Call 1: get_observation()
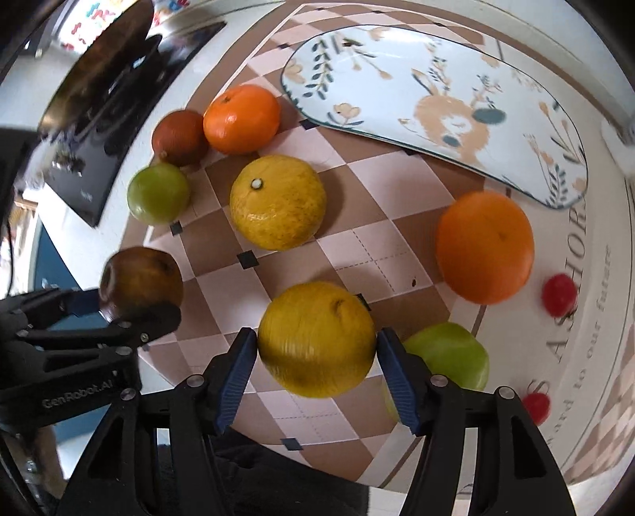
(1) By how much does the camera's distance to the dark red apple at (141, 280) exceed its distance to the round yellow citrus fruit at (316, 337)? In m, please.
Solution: 0.026 meters
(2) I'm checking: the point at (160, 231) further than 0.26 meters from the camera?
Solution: nope
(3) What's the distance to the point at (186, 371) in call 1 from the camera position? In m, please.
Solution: 0.177 meters
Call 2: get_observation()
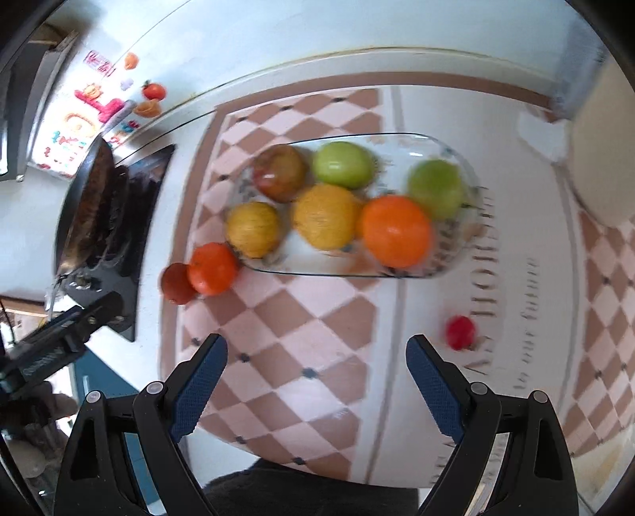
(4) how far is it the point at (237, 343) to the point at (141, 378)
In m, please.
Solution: 0.257 meters
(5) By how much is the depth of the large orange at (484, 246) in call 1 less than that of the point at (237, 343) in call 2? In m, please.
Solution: 0.179 meters
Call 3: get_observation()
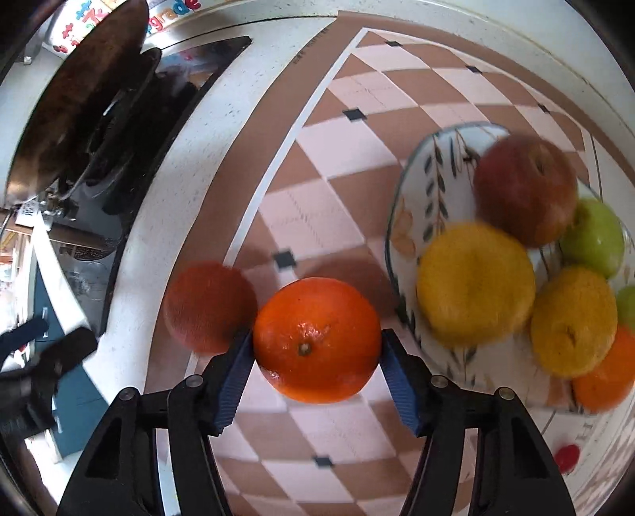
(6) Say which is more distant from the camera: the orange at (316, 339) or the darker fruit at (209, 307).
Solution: the darker fruit
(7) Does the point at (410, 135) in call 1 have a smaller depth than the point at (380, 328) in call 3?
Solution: nope
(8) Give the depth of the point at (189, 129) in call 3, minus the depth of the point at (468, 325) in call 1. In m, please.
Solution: 0.056 meters
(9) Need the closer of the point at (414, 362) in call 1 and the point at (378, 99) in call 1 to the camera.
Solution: the point at (414, 362) in call 1
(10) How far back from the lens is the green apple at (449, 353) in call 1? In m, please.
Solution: 0.096 meters
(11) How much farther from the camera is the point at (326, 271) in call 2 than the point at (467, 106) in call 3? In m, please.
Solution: 0.094 meters
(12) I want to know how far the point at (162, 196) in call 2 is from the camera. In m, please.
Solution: 0.383 meters
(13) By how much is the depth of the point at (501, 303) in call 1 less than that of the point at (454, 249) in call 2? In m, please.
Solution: 0.065 meters
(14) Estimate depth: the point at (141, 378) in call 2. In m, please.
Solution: 0.333 meters
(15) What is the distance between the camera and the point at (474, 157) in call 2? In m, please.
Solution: 0.223 meters
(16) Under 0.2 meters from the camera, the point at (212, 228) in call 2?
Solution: nope
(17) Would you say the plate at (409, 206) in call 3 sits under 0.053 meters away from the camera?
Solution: nope
